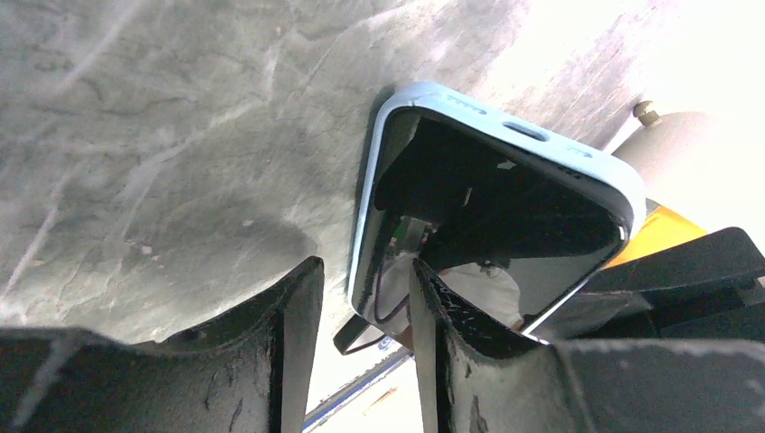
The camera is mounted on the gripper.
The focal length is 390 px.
the phone lateral position vs fingertips ... 4.1 centimeters to the right
